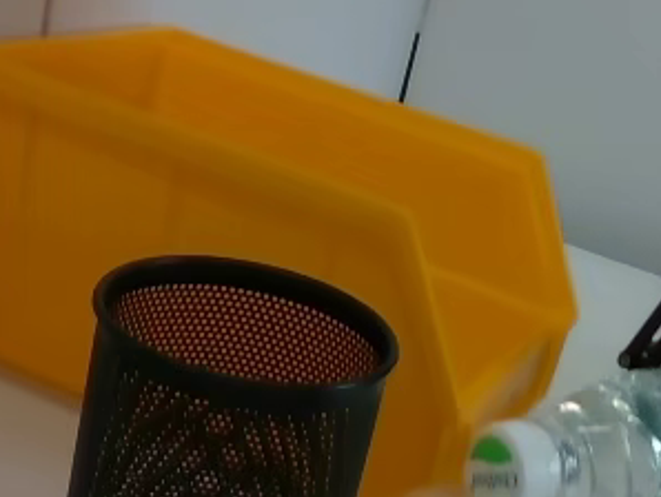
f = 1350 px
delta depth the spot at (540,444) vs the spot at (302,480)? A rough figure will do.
Depth difference is 112 millimeters.
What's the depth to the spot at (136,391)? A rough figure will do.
Roughly 333 millimeters.
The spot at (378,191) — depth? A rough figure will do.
Roughly 571 millimeters.
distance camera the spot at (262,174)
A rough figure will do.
The spot at (262,174) sits about 446 millimeters away.
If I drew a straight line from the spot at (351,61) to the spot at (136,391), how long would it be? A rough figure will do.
roughly 532 millimeters
